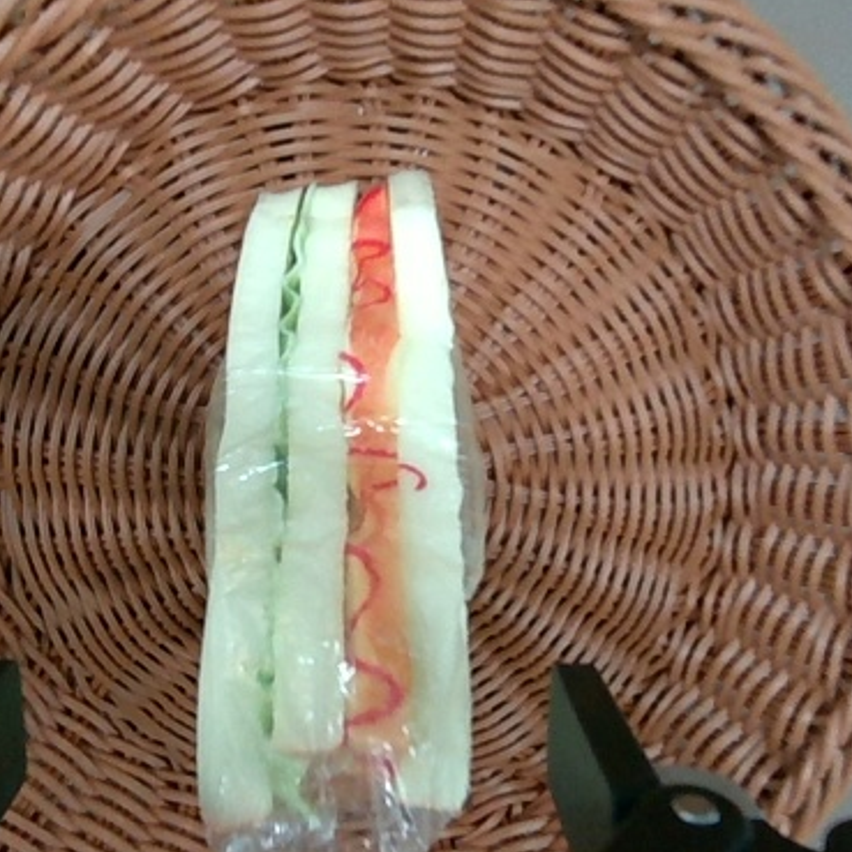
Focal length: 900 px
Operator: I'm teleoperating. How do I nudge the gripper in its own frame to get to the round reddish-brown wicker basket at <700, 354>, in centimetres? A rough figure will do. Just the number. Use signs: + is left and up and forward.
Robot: [-11, 5, 10]
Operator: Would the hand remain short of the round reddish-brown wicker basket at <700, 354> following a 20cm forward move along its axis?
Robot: No.
